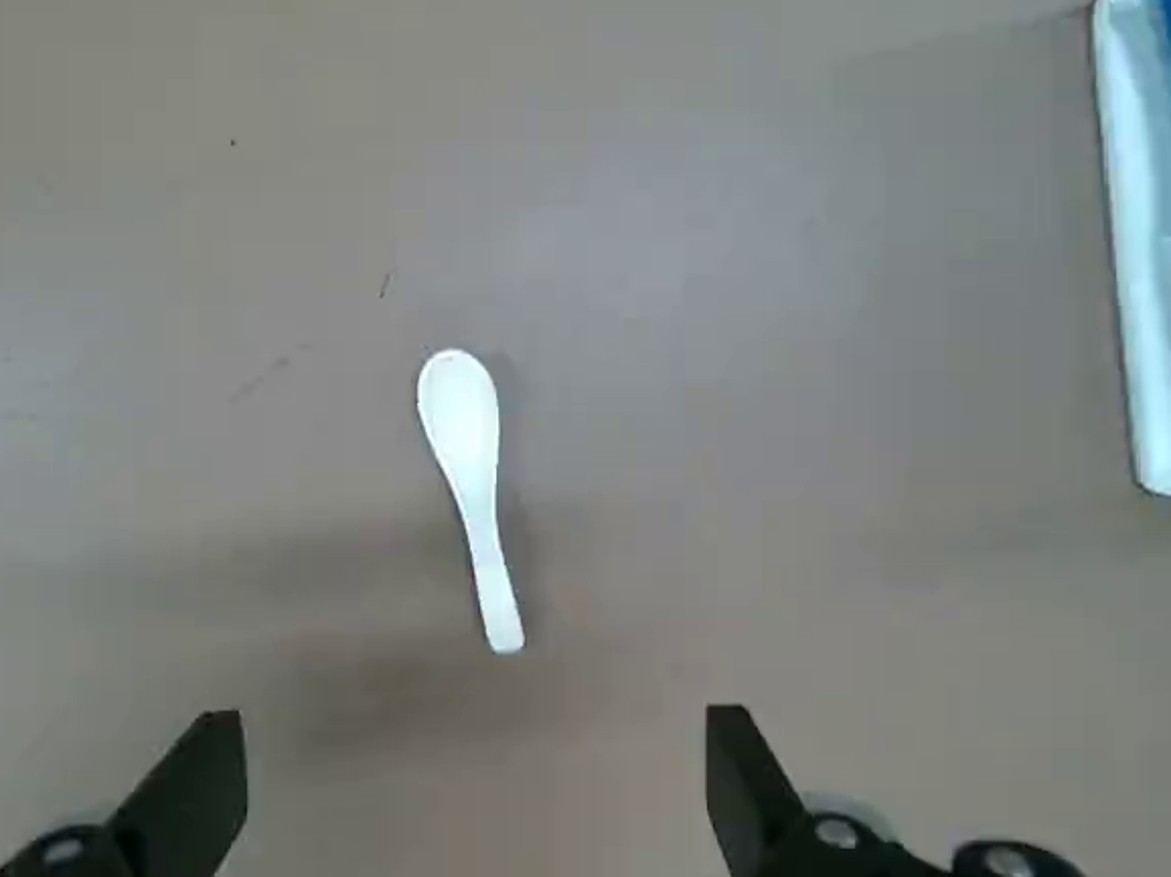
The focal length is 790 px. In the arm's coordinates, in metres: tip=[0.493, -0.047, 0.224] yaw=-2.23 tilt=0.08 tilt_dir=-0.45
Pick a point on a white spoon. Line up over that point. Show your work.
White spoon: at (456, 393)
Spot straight below the gripper: (517, 538)
Error right in the picture: about -0.026 m
Error up in the picture: about 0.068 m
Picture right, in the arm's axes = (cos(yaw), sin(yaw)) = (cos(-2.23), sin(-2.23)) = (-0.612, -0.790)
Picture up, in the arm's axes = (-sin(yaw), cos(yaw)) = (0.790, -0.612)
Move = error right * picture right + error up * picture up = -0.026 * (-0.612, -0.790) + 0.068 * (0.790, -0.612) = (0.070, -0.021) m
Goal = tip + move = (0.493, -0.047) + (0.070, -0.021) = (0.563, -0.068) m
Length of the move = sqrt(0.070^2 + (-0.021)^2) = 0.073 m
Lined up already (within 0.02 m)? 0.073 >= 0.02, so no
